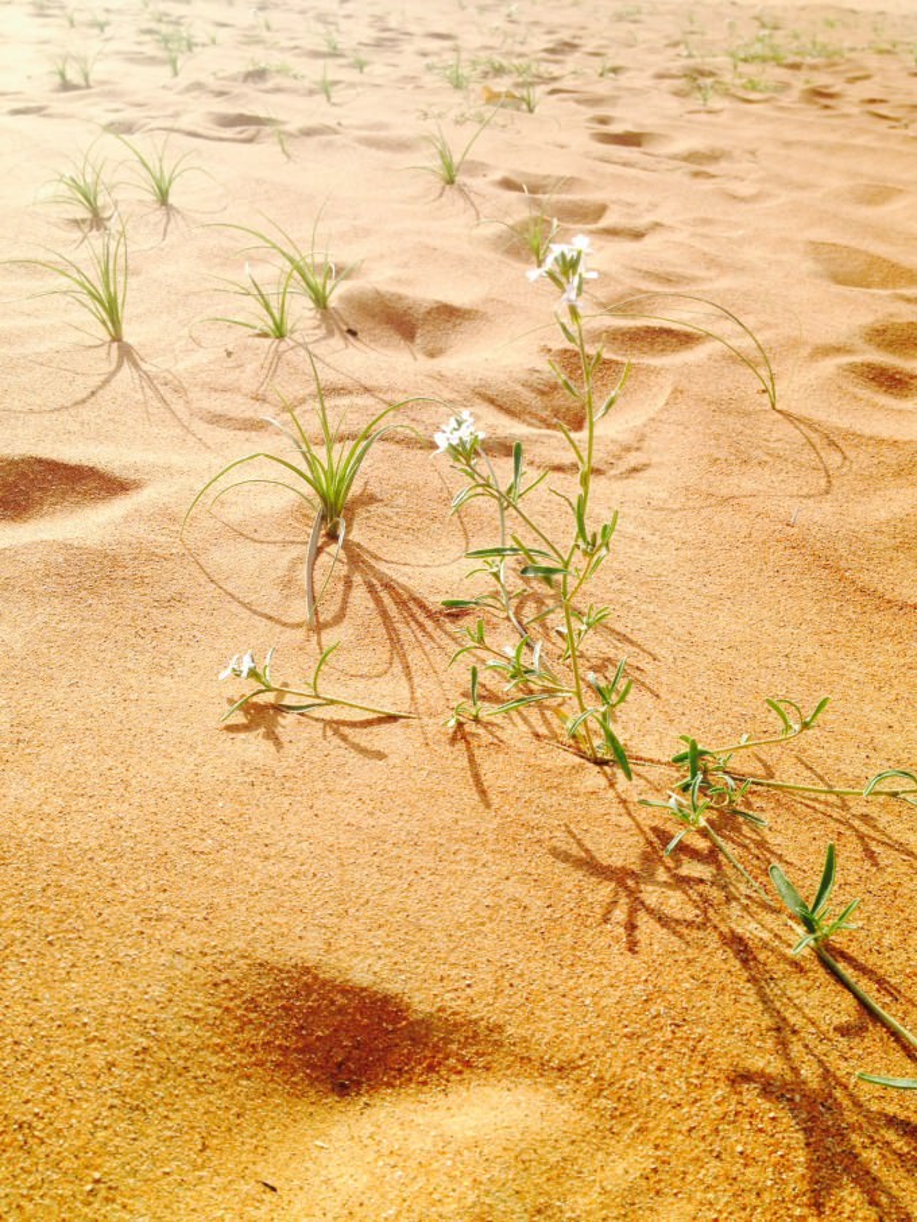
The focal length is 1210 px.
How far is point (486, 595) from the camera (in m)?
0.906
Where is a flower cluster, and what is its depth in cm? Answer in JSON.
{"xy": [567, 267], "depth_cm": 69.1}
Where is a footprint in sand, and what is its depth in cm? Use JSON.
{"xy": [410, 320], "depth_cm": 133.2}
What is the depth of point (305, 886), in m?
0.697
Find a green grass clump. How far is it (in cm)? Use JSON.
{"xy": [314, 476], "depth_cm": 94.7}
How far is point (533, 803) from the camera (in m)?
0.754
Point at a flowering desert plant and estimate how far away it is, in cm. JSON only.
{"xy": [544, 555], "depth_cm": 76.9}
